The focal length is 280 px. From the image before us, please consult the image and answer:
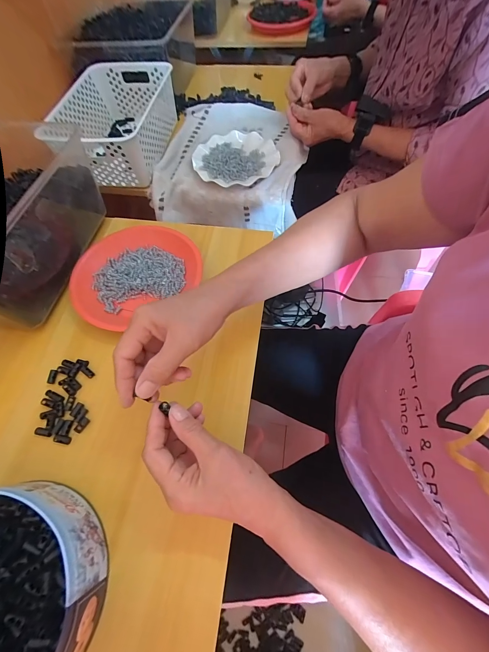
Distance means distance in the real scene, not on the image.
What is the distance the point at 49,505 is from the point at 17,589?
0.251 ft

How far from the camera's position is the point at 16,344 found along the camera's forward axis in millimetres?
382

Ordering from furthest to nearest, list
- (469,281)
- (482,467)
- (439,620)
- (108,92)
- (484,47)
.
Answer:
1. (108,92)
2. (484,47)
3. (439,620)
4. (469,281)
5. (482,467)

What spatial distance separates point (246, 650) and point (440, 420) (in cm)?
77.3

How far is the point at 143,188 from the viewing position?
2.003 feet

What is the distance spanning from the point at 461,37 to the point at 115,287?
25.89 inches

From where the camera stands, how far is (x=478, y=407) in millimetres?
171

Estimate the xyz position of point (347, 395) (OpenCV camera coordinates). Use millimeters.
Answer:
(149, 100, 403)

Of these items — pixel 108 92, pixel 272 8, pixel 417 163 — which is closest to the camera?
pixel 417 163

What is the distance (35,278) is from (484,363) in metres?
0.49

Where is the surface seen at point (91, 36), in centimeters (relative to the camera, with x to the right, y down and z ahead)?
(-37.5, -71.1, 68.3)

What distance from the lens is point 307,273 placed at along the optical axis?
1.168 feet

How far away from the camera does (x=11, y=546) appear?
270 mm

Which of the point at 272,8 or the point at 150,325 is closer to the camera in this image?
the point at 150,325

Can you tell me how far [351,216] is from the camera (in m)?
0.33

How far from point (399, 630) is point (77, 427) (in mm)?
361

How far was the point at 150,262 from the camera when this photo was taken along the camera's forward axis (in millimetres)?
453

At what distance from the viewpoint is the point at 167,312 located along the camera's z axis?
257mm

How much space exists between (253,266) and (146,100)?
709mm

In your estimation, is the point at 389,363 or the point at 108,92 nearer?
the point at 389,363

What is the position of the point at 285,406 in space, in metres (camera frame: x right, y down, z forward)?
(0.078, 0.153, 0.527)

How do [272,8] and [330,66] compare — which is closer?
[330,66]

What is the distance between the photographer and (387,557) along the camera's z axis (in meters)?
0.25
